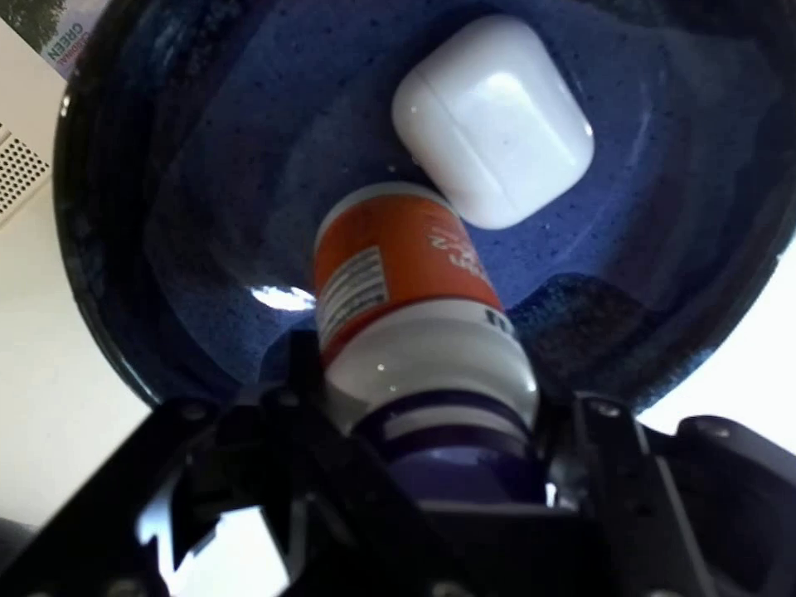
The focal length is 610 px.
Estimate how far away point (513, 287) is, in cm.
22.2
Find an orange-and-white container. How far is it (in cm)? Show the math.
Pixel: (430, 345)
Edge pixels: (320, 352), (516, 338)
Size in pixels = √((516 − 320)² + (352 − 338)²) = 196 px
True size ≈ 4.8 cm
Depth = focal length × true size / size in pixels = 610 × 4.8 / 196 = 14.9 cm
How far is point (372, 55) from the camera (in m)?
0.175
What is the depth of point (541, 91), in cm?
16.9
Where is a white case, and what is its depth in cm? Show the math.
Pixel: (496, 123)
Edge pixels: (440, 45), (548, 203)
Size in pixels = √((548 − 440)² + (203 − 45)²) = 191 px
True size ≈ 5.9 cm
Depth = focal length × true size / size in pixels = 610 × 5.9 / 191 = 18.8 cm
